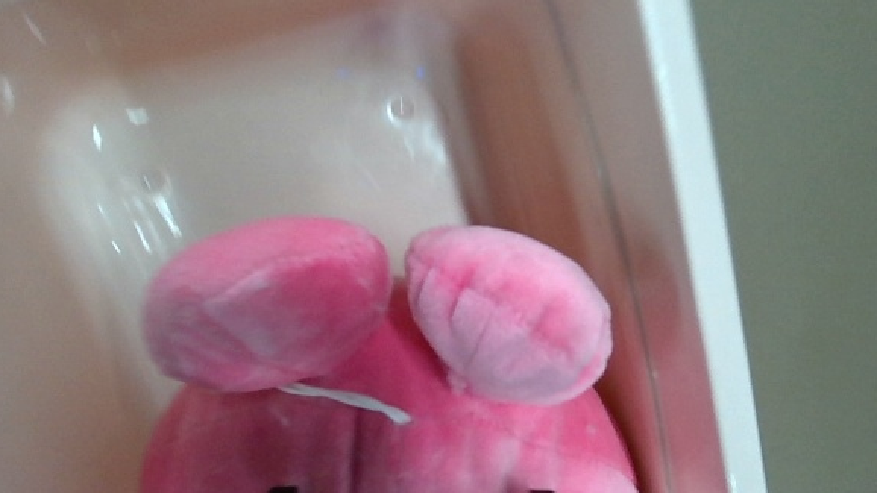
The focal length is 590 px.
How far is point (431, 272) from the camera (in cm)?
16.5
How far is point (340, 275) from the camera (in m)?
0.158
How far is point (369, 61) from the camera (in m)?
0.258
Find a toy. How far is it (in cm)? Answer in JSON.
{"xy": [419, 401], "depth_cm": 17.2}
